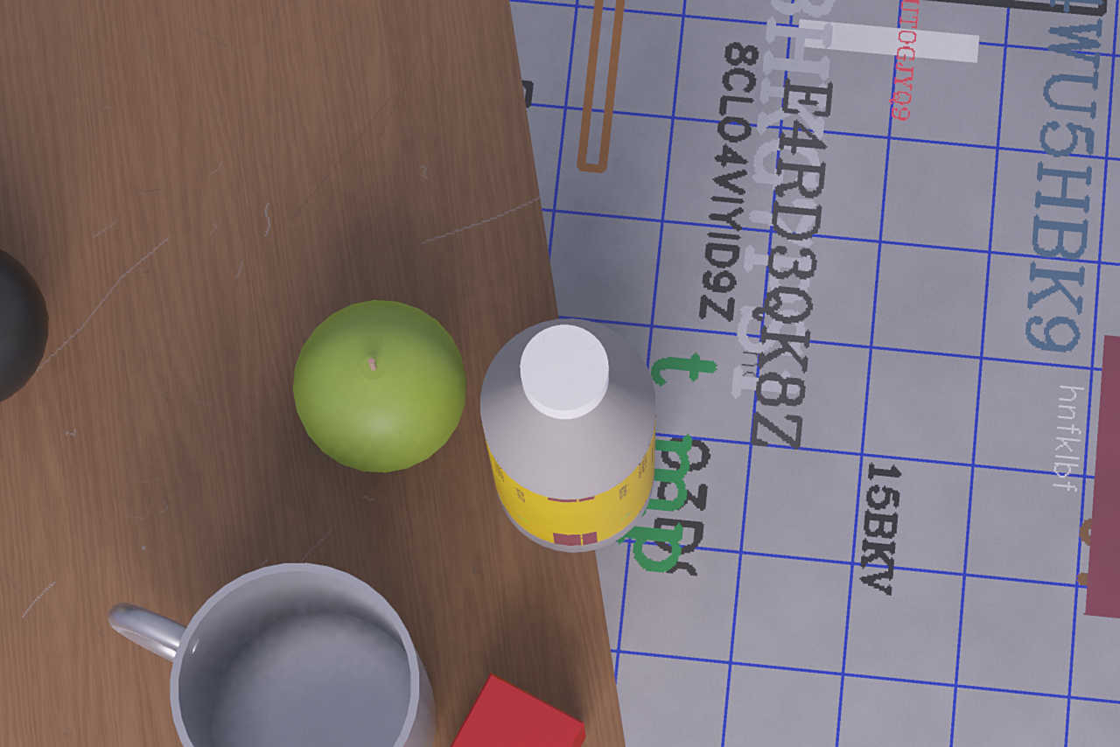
Where along the depth axis is the bottle at (570, 433), counting from the camera (m)? Just the number. 1.10
How far does the camera sit from the mug at (290, 664) (m)? Just the number. 1.24
Looking at this photo, what's the depth of the point at (365, 622) (m)? Just the number. 1.24
What distance separates the point at (616, 334) from the camera (m)? Just the number. 1.14
What is the distance between the camera and the point at (455, 428) (m)? Just the number. 1.23
Based on this photo, what's the distance between the bottle at (570, 433) and the mug at (290, 664) (m)? Just the number. 0.19
More than 2m between the camera and the point at (318, 470)? Write 1 for yes and 0 for no. 0
How far away from the viewer does the point at (486, 725) sit (m)? Just the number. 1.19
